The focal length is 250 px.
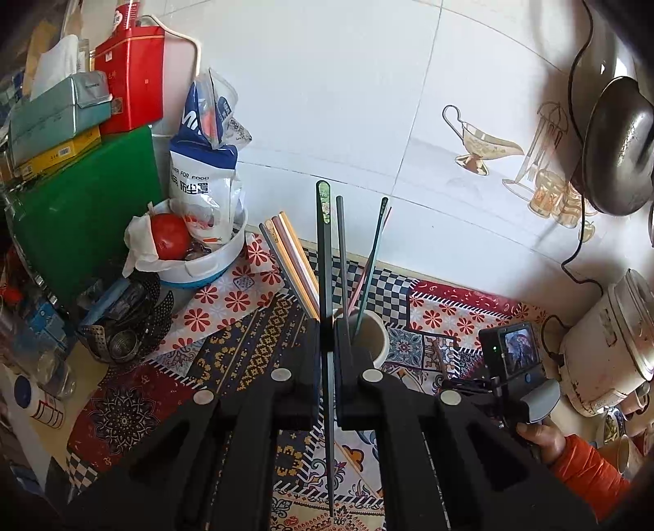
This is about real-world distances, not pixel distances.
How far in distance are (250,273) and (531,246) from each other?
506 millimetres

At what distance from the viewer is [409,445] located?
0.161ft

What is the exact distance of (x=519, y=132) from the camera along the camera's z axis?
0.236 m

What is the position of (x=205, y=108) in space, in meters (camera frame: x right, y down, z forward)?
(-0.137, -0.174, 0.219)

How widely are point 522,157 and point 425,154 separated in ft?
0.505

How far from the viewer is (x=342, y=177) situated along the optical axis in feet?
1.192

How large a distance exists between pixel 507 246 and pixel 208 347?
51.0 cm

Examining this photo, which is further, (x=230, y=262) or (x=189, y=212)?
(x=230, y=262)

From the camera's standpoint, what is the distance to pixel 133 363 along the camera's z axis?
0.780 feet

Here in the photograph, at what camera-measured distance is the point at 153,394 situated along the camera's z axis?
250 millimetres

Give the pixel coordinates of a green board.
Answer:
(82,216)

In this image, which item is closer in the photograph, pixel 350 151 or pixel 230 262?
pixel 350 151

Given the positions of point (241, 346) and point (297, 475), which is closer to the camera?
point (297, 475)

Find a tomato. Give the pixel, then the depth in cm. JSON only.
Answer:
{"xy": [171, 237], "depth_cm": 30.4}

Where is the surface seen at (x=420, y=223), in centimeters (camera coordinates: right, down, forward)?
(14.8, -6.4, 37.9)

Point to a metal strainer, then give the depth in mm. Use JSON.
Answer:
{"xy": [122, 339], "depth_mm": 248}

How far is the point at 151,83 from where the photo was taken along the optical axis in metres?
0.265

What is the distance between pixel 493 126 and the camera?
9.71 inches

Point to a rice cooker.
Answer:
(609, 346)

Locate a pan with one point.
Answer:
(617,146)

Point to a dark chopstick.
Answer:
(322, 245)

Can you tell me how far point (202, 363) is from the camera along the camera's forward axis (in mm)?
305

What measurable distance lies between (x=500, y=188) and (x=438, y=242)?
0.141 meters
